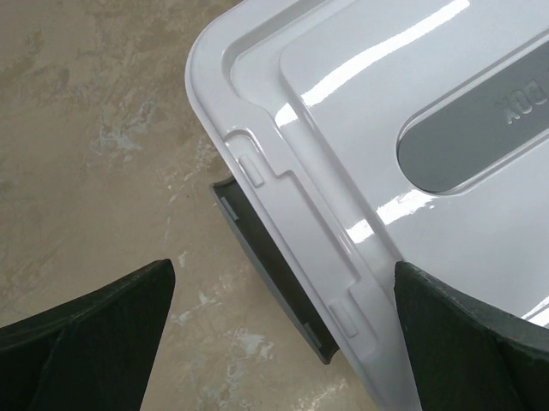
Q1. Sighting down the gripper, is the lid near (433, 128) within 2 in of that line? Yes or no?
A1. no

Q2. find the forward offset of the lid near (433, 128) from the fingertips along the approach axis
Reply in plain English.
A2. The lid near (433, 128) lies ahead of the gripper tips, along the gripper axis, by 4.9 cm.

